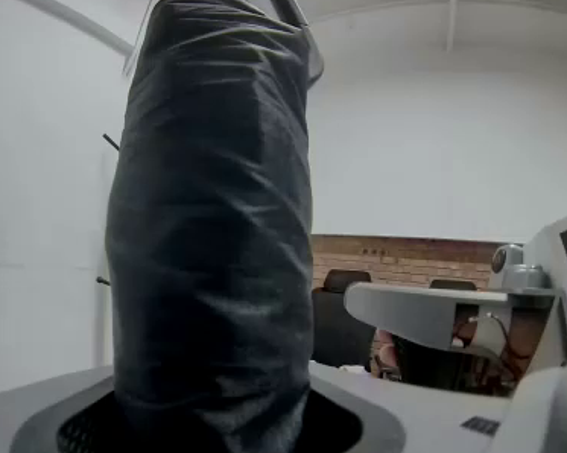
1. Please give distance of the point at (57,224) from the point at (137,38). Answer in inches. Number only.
44.8
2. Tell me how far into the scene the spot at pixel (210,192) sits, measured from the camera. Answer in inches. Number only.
2.3
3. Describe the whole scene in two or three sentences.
A tall, dark, wrinkled fabric-covered object fills much of the view, rising from a dark opening in a pale surface. Behind it are plain white walls, a band of brick and some dark chairs. On the right is pale equipment with a curved, shelf-like part and some cables.
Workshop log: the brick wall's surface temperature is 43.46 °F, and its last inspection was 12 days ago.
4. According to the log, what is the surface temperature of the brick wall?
The brick wall's surface temperature is 43.46 °F.
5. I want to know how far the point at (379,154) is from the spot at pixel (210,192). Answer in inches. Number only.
89.3
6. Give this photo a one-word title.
Fabric
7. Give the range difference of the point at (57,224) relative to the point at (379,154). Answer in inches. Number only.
-56.5
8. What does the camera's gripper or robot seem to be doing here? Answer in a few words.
Handling something dark and fabric-covered
